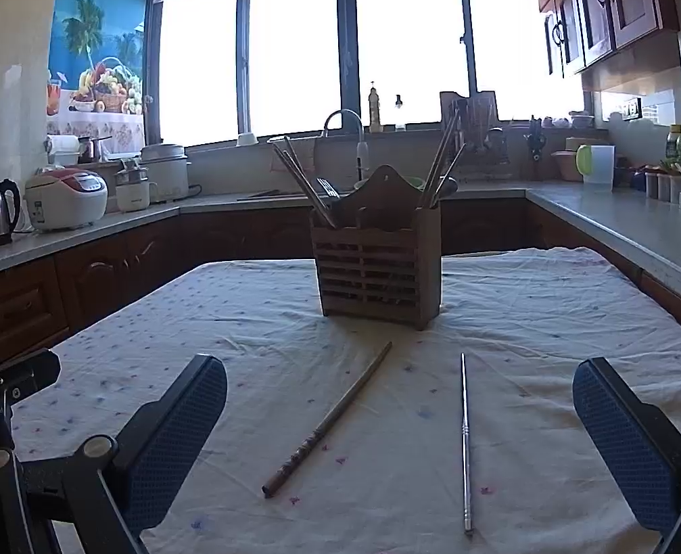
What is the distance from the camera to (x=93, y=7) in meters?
1.701

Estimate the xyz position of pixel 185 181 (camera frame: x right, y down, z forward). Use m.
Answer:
(-0.850, -0.493, 2.109)

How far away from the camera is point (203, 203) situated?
1.747m

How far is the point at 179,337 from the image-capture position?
498 millimetres

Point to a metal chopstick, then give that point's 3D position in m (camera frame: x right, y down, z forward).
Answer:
[465,440], at (0.085, 0.118, 0.271)

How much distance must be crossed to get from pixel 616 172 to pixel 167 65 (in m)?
2.657

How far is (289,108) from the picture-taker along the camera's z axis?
225.5 cm

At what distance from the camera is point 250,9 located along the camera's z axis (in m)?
2.135

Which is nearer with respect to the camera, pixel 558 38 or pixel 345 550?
pixel 345 550

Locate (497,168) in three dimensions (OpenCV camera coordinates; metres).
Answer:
(0.697, -0.484, 1.725)

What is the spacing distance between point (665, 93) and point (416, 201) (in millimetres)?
1314

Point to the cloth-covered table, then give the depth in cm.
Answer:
(558, 315), 45.2 cm

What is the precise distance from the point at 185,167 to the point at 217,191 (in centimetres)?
24.8

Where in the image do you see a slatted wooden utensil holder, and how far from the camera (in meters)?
(379, 271), 0.487 meters

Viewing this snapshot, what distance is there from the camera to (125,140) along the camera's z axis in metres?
2.206

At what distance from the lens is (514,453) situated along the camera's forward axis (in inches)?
9.78

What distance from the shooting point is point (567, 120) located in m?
1.742

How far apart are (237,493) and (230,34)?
2603 millimetres

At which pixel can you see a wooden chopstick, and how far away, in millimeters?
(329,420), 315 millimeters

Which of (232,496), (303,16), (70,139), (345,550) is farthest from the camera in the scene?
(303,16)

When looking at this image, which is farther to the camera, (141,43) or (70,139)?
(141,43)
